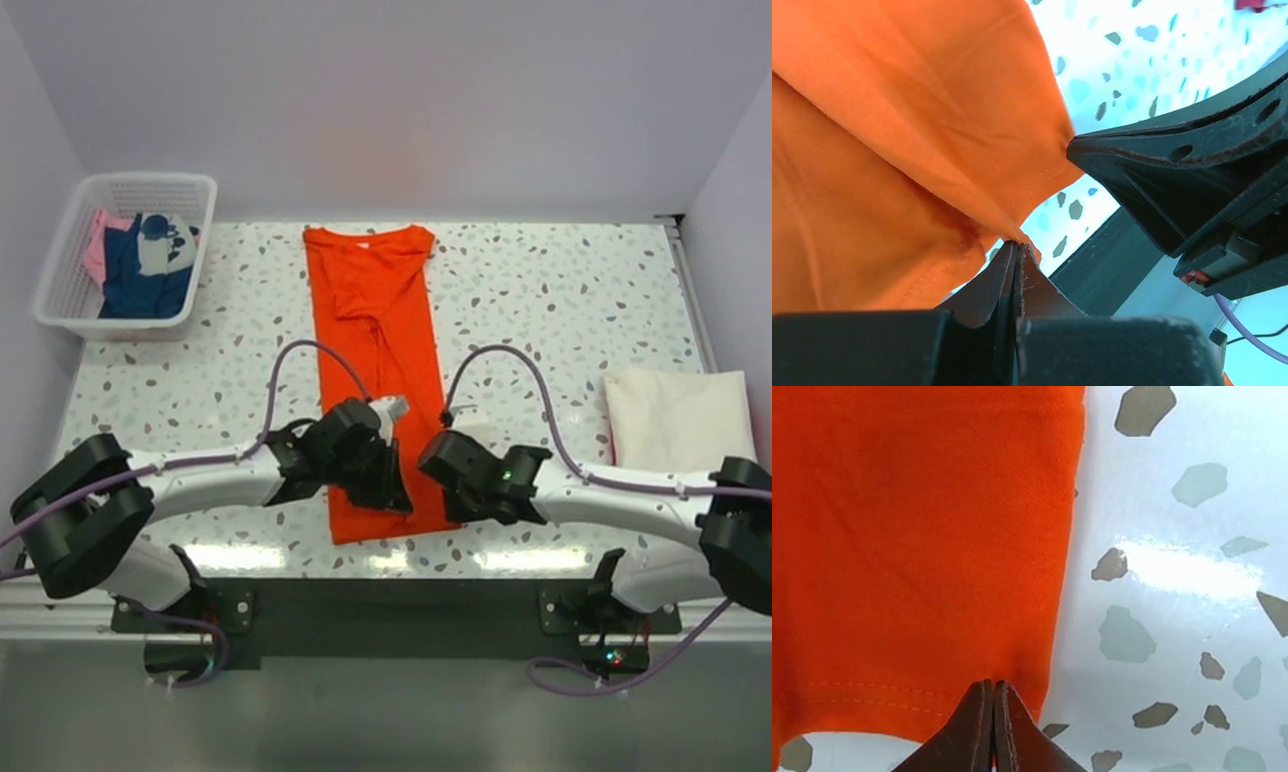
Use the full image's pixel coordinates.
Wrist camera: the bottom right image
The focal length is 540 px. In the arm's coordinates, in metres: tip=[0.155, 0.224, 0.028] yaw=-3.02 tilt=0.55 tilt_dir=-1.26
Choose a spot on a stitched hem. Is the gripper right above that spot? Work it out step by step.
Stitched hem: pixel (878, 693)
Spot straight below the gripper: (999, 679)
Gap right in the picture ≈ -0.038 m
Gap up in the picture ≈ -0.007 m
Picture right, in the arm's axes = (cos(yaw), sin(yaw)) = (cos(-3.02), sin(-3.02)) = (-0.993, -0.121)
Picture up, in the arm's axes = (-sin(yaw), cos(yaw)) = (0.121, -0.993)
Move = gap right × picture right + gap up × picture up = -0.038 × (-0.993, -0.121) + (-0.007) × (0.121, -0.993) = (0.037, 0.012) m
Target = tip + move = (0.155, 0.224) + (0.037, 0.012) = (0.192, 0.236) m
Length of the move = √(0.037² + 0.012²) = 0.039 m
Lined up (within 0.02 m)? 0.039 ≥ 0.02, so no
